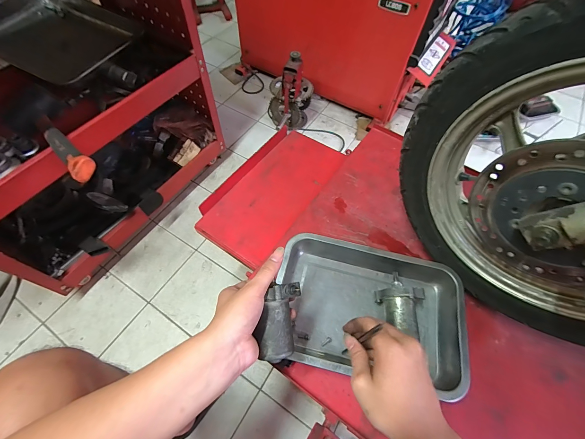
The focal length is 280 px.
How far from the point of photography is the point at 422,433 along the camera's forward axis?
25.0 cm

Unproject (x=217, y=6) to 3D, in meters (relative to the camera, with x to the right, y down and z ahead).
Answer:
(-0.439, -1.253, 1.640)

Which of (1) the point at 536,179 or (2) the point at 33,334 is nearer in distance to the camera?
(1) the point at 536,179

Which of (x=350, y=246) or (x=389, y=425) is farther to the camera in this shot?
(x=350, y=246)

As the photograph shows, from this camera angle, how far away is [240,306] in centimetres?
30.1

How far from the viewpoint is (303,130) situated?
118.1cm

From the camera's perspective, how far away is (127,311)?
31.33 inches

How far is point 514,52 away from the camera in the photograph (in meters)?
0.30

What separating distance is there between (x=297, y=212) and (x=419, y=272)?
0.27 m

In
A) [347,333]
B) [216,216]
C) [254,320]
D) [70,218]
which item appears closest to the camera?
[254,320]

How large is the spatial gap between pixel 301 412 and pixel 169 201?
0.76 metres

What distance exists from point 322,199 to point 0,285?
0.94 metres

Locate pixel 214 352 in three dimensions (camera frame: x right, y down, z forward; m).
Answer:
(-0.076, 0.131, 0.274)

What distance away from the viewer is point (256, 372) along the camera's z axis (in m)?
0.72

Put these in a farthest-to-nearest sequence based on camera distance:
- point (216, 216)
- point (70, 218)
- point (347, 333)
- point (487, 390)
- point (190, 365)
point (70, 218), point (216, 216), point (487, 390), point (347, 333), point (190, 365)

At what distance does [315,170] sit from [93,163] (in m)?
0.44

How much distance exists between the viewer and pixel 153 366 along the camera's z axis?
10.39 inches

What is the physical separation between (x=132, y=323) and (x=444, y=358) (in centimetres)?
76.9

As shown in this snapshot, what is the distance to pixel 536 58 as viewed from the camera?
285mm

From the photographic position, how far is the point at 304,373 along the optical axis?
439 mm

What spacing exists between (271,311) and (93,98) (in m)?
0.77

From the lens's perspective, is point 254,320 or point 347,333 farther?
point 347,333

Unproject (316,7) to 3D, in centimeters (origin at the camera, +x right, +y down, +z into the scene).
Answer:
(10.2, -89.2, 117.3)
